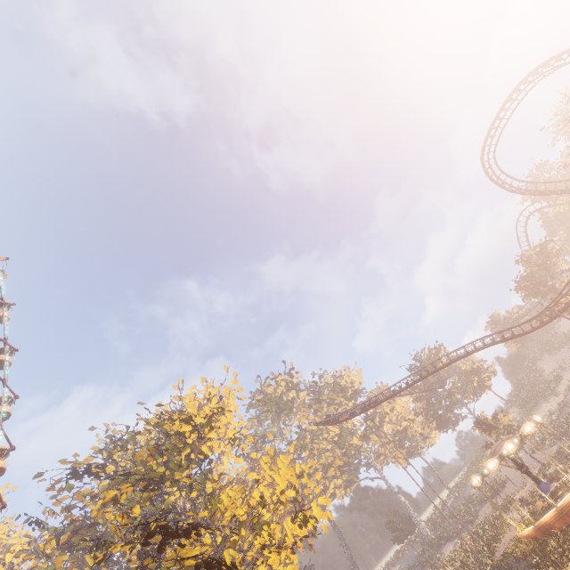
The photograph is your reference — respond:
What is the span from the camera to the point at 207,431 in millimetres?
17688

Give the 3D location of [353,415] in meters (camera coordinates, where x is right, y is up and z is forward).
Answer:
(8.55, -16.38, 35.78)

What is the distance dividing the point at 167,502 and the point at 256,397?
5159cm

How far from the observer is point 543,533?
61.5 ft

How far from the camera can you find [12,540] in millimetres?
41719

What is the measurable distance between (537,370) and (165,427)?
7239 centimetres

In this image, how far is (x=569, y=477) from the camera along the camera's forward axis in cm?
1867

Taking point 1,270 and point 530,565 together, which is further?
point 1,270

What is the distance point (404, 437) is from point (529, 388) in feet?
84.8

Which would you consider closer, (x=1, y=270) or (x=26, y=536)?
(x=26, y=536)

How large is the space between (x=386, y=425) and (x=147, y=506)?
57.3 meters

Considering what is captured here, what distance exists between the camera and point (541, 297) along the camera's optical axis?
4441 cm

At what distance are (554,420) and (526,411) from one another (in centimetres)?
1148

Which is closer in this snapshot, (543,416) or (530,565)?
(530,565)

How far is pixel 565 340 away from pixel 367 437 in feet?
143

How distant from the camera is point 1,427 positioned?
25844 millimetres

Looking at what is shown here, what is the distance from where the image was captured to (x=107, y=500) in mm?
15750

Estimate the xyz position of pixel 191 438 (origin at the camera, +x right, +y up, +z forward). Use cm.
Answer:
(-605, -990, 1836)

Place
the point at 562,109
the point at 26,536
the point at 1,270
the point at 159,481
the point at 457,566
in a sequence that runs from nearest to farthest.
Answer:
the point at 159,481
the point at 26,536
the point at 457,566
the point at 1,270
the point at 562,109

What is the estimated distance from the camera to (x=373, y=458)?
56.9m

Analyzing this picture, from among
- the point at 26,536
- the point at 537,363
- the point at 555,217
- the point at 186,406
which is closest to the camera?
the point at 186,406

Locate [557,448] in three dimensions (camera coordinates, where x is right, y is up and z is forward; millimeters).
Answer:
(31787, -19031, 33188)

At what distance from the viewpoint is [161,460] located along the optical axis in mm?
16359
